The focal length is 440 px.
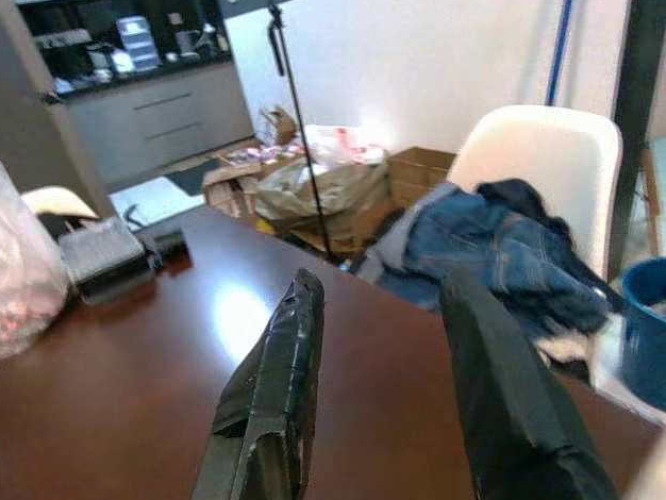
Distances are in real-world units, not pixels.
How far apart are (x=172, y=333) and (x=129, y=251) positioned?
6.76 inches

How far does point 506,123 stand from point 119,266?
0.664 metres

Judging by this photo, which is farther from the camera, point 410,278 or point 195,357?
point 410,278

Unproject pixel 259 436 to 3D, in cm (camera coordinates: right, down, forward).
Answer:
(-1.0, 2.6, 6.1)

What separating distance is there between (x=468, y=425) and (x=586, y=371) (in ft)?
2.003

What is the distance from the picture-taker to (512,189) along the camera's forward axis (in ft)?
2.391

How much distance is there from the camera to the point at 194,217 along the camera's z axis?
2.673 ft

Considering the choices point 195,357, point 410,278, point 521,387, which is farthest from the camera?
point 410,278

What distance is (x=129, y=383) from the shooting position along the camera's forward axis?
17.56 inches

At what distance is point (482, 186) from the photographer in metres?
0.760

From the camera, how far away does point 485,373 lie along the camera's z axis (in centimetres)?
7.4

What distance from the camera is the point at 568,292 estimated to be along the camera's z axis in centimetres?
53.3

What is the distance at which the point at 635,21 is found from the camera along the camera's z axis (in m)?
1.093

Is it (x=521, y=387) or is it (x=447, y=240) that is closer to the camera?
(x=521, y=387)

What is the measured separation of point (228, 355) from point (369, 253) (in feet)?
1.026

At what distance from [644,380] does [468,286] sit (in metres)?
1.275

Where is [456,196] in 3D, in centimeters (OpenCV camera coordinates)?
(20.5, -8.9, 72.3)

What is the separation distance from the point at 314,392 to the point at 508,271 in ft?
1.833

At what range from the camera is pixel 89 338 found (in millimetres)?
529

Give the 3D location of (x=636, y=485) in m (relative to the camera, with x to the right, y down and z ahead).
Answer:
(0.190, 0.147, 0.272)

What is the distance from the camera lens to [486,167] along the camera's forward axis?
0.788 metres

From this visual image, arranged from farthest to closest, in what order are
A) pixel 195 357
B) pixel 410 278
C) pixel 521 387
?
pixel 410 278 → pixel 195 357 → pixel 521 387
